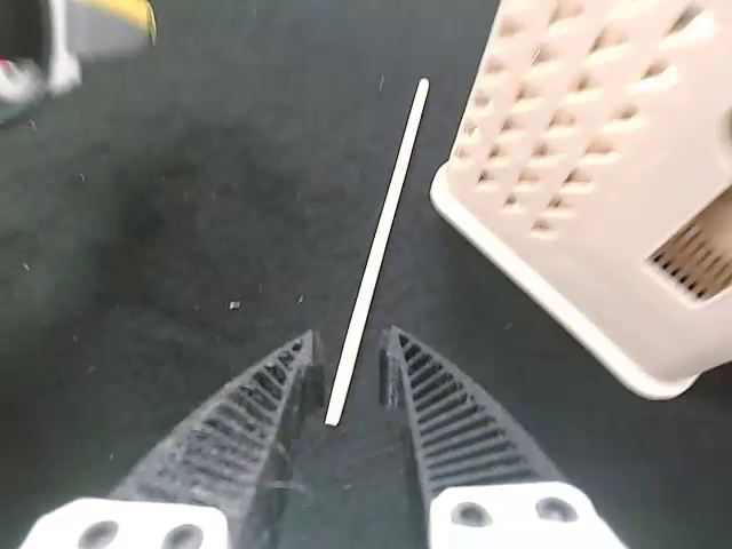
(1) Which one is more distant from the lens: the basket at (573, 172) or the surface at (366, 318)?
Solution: That would be the surface at (366, 318).
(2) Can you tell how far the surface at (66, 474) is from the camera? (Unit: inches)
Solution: I'd estimate 7.1in.
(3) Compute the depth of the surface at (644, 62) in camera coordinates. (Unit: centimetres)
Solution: 14.6cm.
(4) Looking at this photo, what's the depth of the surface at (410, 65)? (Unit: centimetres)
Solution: It's roughly 27.7cm from the lens.
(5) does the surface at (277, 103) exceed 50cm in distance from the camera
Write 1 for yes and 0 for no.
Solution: 0
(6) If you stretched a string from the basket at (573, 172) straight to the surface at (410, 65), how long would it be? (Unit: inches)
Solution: Just about 5.0in.
